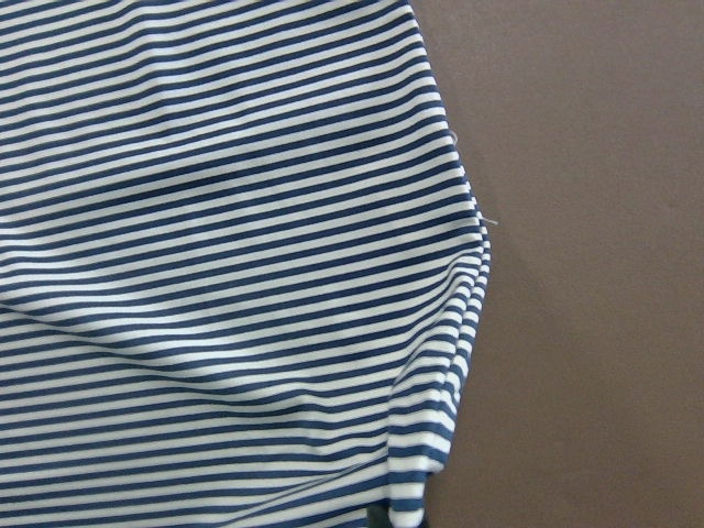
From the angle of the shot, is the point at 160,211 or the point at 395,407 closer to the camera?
the point at 395,407

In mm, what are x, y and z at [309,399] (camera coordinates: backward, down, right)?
(-194, 52, -17)

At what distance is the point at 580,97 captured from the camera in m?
0.199

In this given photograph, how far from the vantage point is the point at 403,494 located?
150 mm

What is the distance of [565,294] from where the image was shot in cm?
19.7

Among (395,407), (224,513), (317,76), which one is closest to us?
(395,407)

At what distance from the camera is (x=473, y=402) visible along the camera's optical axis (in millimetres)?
199

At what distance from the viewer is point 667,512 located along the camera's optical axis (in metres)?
0.189

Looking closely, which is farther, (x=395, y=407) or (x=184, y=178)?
(x=184, y=178)

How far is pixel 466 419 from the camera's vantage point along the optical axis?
0.653 ft

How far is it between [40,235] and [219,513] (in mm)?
144

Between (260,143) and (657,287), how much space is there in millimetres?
167

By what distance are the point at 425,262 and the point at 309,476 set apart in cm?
9.1

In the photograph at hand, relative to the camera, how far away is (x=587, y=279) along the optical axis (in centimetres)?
19.6

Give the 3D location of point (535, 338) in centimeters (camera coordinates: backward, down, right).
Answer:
(-19.7, 2.9, 7.0)

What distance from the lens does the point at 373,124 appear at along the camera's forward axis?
0.680 feet

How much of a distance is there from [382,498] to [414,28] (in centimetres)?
18.1

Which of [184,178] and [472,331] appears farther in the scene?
[184,178]

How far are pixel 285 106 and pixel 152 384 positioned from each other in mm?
127

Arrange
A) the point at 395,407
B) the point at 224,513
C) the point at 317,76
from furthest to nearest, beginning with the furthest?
the point at 317,76 > the point at 224,513 > the point at 395,407

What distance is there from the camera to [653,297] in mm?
193

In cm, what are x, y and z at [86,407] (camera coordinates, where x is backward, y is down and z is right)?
(-20.9, 6.0, -11.0)

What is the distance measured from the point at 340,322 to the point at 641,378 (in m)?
0.117
